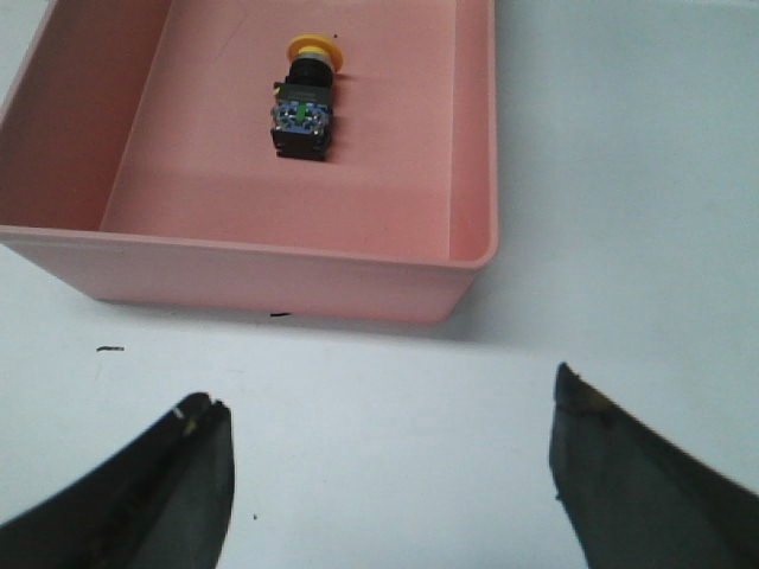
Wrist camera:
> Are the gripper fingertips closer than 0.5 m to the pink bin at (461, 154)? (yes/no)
Yes
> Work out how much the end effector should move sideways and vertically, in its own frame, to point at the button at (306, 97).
Left: 0.050 m / up: 0.043 m
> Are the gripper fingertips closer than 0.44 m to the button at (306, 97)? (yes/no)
Yes
